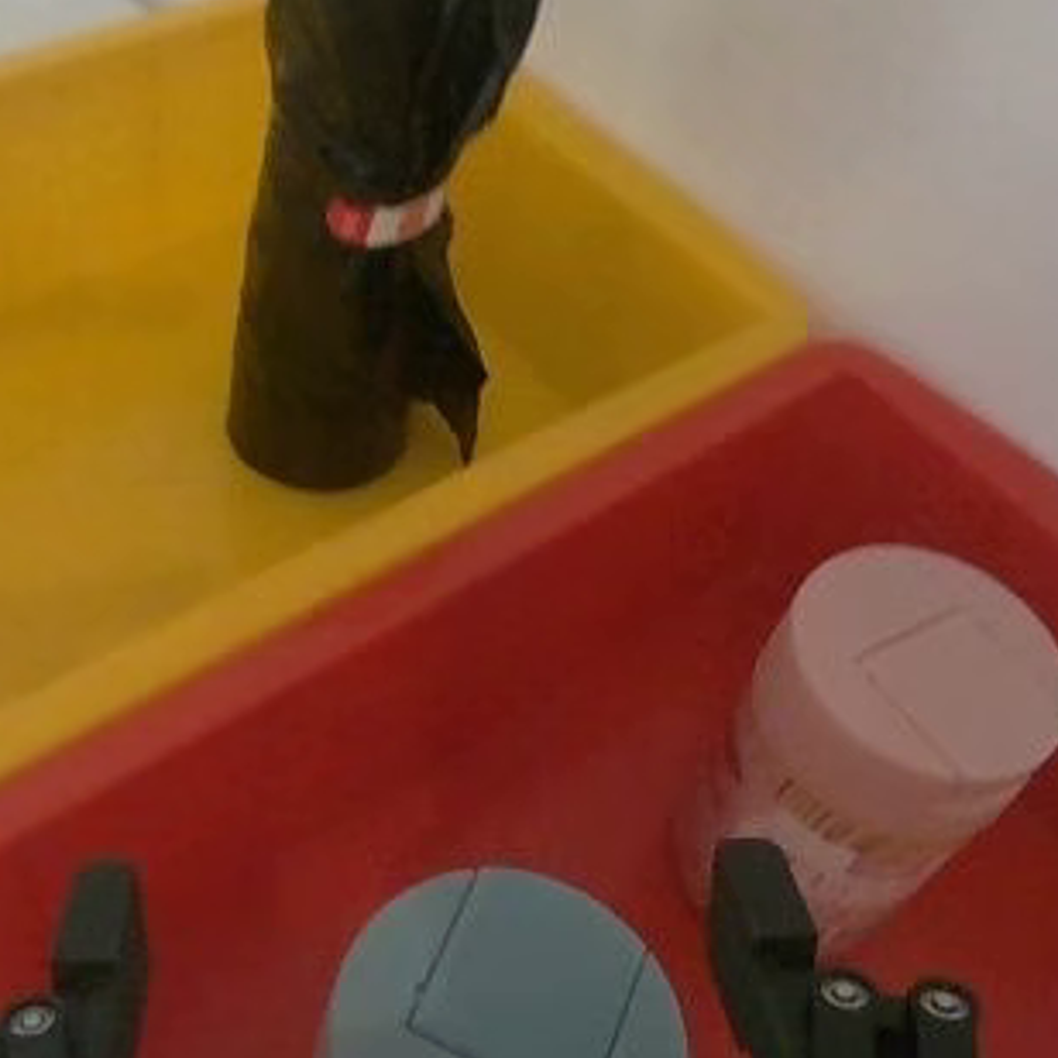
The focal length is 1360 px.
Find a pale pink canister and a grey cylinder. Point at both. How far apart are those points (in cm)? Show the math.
Pale pink canister: pixel (881, 719), depth ≈ 21.9 cm
Grey cylinder: pixel (503, 1015), depth ≈ 17.9 cm
Difference in the image plane ≈ 7.4 cm
Depth difference = 21.9 − 17.9 = 4.0 cm
Distance = √(difference in the image plane² + depth difference²) = √(7.4² + 4.0²) = 8.4 cm
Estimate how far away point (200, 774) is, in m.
0.226
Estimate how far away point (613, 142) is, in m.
0.330
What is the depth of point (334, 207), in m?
0.267
